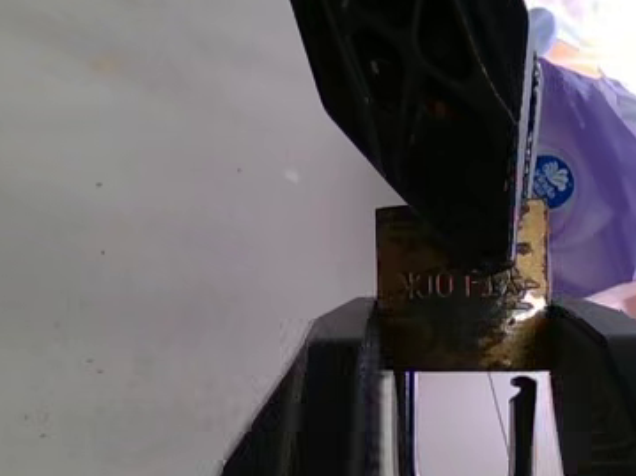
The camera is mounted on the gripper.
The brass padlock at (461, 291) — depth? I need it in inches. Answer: 3.8 inches
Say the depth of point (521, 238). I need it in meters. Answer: 0.097 meters
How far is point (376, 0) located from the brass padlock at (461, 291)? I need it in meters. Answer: 0.040 meters
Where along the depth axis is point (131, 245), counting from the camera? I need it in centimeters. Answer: 21.6 centimeters
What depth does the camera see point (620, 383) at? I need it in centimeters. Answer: 6.9 centimeters
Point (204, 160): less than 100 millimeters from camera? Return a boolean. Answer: false
